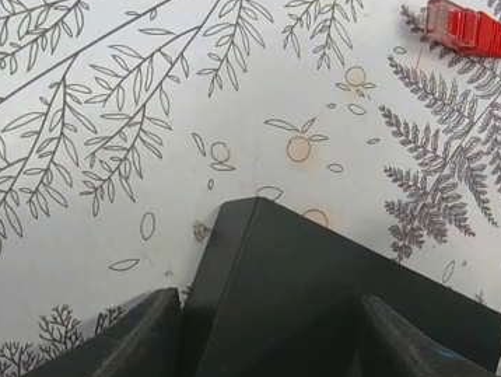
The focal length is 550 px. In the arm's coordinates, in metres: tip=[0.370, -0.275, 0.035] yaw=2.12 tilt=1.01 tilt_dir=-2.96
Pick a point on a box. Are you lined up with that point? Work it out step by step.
Box: pixel (300, 279)
Spot straight below the gripper: (269, 308)
Gap right in the image: about 0.002 m
Gap up in the image: about 0.008 m
Image right, in the arm's axes = (cos(yaw), sin(yaw)) = (cos(2.12), sin(2.12)) = (-0.522, 0.853)
Image up, in the arm's axes = (-sin(yaw), cos(yaw)) = (-0.853, -0.522)
Move = gap right * image right + gap up * image up = 0.002 * (-0.522, 0.853) + 0.008 * (-0.853, -0.522) = (-0.008, -0.002) m
New position = tip + move = (0.370, -0.275) + (-0.008, -0.002) = (0.362, -0.277) m
Distance to move = sqrt((-0.008)^2 + (-0.002)^2) = 0.008 m
Lined up (within 0.02 m)? 0.008 < 0.02, so yes
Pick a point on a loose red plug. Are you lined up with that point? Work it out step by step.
Loose red plug: pixel (465, 28)
Spot straight below the gripper: (269, 308)
Gap right in the image: about 0.080 m
Gap up in the image: about 0.096 m
Image right, in the arm's axes = (cos(yaw), sin(yaw)) = (cos(2.12), sin(2.12)) = (-0.522, 0.853)
Image up, in the arm's axes = (-sin(yaw), cos(yaw)) = (-0.853, -0.522)
Move = gap right * image right + gap up * image up = 0.080 * (-0.522, 0.853) + 0.096 * (-0.853, -0.522) = (-0.124, 0.018) m
New position = tip + move = (0.370, -0.275) + (-0.124, 0.018) = (0.246, -0.257) m
Distance to move = sqrt((-0.124)^2 + 0.018^2) = 0.125 m
Lined up (within 0.02 m)? 0.125 >= 0.02, so no
